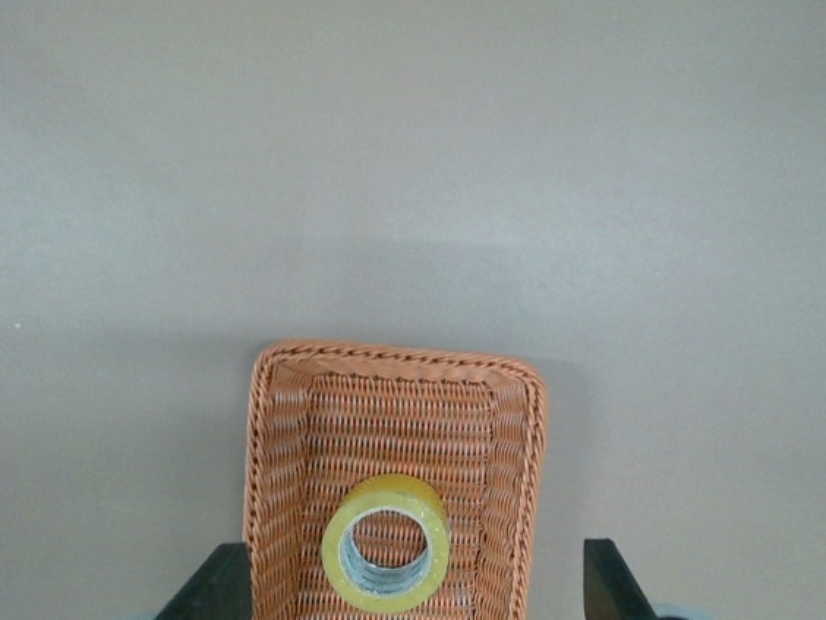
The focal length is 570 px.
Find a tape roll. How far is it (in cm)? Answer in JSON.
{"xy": [374, 589], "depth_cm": 49.2}
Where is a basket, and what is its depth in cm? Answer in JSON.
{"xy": [341, 414], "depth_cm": 52.3}
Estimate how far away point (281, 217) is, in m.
0.510
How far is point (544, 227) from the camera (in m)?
0.512
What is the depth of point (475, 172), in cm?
50.7
